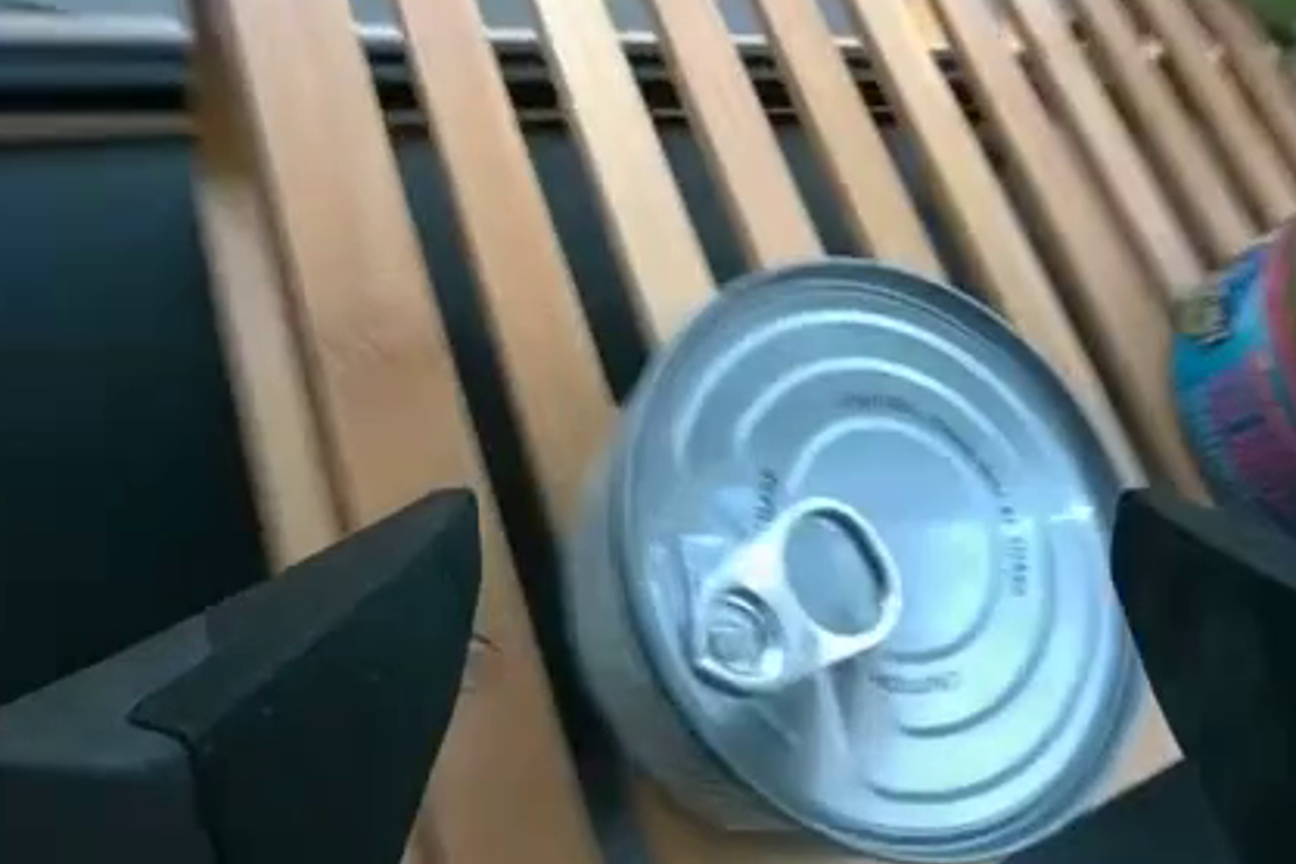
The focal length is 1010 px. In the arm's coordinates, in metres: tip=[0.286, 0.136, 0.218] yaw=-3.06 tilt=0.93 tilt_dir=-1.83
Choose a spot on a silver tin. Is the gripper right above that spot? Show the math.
Silver tin: pixel (865, 573)
Where the gripper would land: (713, 587)
Offset right in the image ≈ 0.022 m
Offset up in the image ≈ 0.004 m
Image right, in the arm's axes = (cos(yaw), sin(yaw)) = (cos(-3.06), sin(-3.06)) = (-0.997, -0.082)
Image up, in the arm's axes = (-sin(yaw), cos(yaw)) = (0.082, -0.997)
Move = offset right * image right + offset up * image up = 0.022 * (-0.997, -0.082) + 0.004 * (0.082, -0.997) = (-0.022, -0.006) m
New position = tip + move = (0.286, 0.136) + (-0.022, -0.006) = (0.264, 0.130) m
Length of the move = sqrt((-0.022)^2 + (-0.006)^2) = 0.023 m
Lined up (within 0.02 m)? 0.023 >= 0.02, so no
